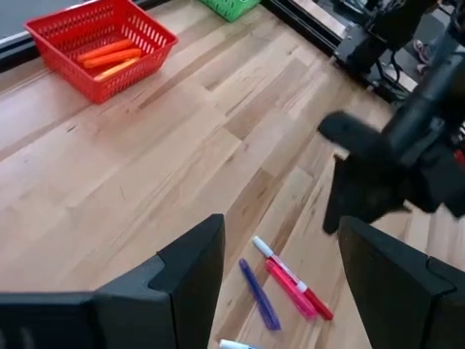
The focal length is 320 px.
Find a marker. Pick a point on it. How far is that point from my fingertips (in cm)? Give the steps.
Where the fingertips would meet: at (288, 232), depth ≈ 11.0 cm
Marker: at (321, 306), depth ≈ 38.6 cm
Ahead = object depth - fingertip depth = 38.6 - 11.0 = 27.6 cm
Right of the fingertips ≈ 6.6 cm
Down from the fingertips ≈ 14.0 cm
Distance = sqrt(ahead^2 + right^2 + down^2) = sqrt(27.6^2 + 6.6^2 + 14.0^2) = 31.6 cm
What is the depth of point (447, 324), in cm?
5.7
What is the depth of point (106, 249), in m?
0.324
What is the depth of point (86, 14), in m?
0.415
